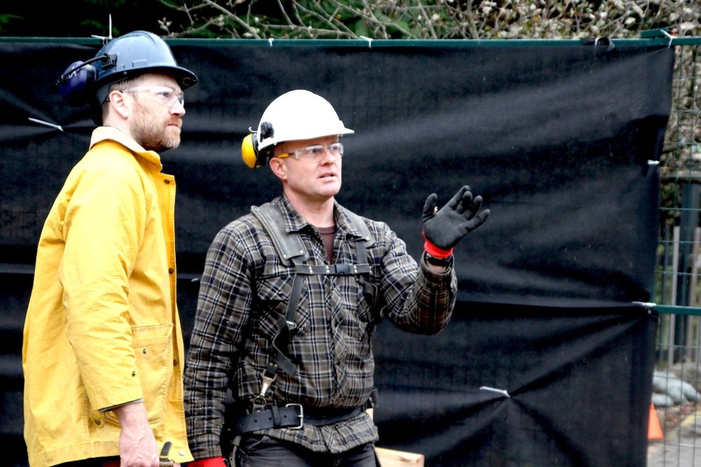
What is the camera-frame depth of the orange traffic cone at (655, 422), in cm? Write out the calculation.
Opposite edges: (653, 402), (652, 441)
True size across the line of sight ~ 19.0 cm
Size in the image = sqrt((653 - 652)**2 + (441 - 402)**2) = 39 px
Focal length ~ 1820 px
Depth = focal length * true size / size in the image = 1820 * 19.0 / 39 = 886.7 cm
